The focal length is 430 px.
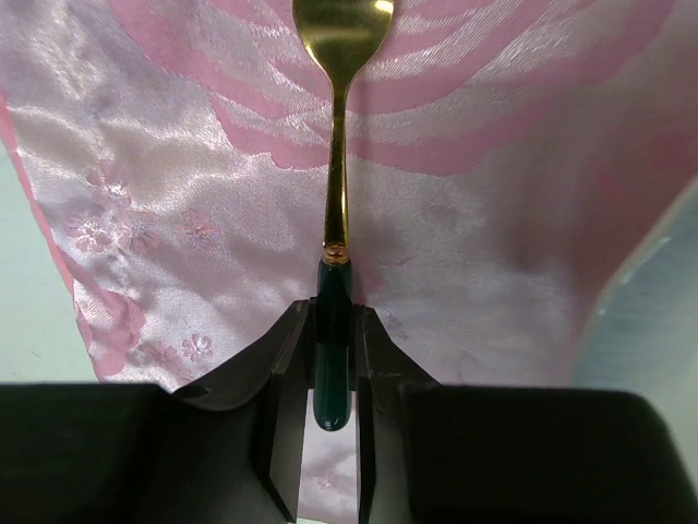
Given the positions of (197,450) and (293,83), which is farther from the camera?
(293,83)

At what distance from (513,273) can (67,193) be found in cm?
15.8

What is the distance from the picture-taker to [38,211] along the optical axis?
160mm

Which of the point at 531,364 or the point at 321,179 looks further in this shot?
the point at 531,364

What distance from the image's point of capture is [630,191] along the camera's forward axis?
4.67 inches

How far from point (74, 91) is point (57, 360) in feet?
0.497

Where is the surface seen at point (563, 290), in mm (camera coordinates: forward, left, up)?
(140, -70, -8)

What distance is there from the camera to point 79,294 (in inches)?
6.94

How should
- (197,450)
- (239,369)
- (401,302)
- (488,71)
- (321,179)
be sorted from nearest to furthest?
(197,450) < (239,369) < (488,71) < (321,179) < (401,302)

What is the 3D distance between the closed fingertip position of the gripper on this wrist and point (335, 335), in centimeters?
3.8

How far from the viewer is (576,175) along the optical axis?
11.9cm

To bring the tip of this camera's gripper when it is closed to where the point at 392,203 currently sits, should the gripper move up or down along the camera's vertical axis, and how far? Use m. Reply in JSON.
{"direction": "up", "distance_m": 0.036}

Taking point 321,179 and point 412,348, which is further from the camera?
point 412,348

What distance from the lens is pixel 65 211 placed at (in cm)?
15.6

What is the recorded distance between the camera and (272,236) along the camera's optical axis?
0.489 ft

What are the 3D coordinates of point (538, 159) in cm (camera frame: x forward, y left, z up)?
(11.9, -5.3, 3.0)

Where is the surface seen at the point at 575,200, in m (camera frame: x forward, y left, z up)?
(0.123, -0.065, 0.019)

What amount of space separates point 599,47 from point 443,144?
0.043 meters

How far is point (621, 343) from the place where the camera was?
146 millimetres

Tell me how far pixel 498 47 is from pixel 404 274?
74mm

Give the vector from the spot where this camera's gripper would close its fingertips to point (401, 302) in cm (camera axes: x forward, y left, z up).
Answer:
(0.6, -2.5, 0.3)

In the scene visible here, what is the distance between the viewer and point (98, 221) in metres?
0.156

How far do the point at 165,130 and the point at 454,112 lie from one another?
88 millimetres

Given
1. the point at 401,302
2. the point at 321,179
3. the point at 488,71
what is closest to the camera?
the point at 488,71

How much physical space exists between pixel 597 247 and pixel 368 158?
75 millimetres

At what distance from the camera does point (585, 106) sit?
0.360ft

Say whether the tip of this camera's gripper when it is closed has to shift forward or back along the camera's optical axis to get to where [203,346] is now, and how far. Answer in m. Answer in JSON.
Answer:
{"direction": "forward", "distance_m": 0.034}
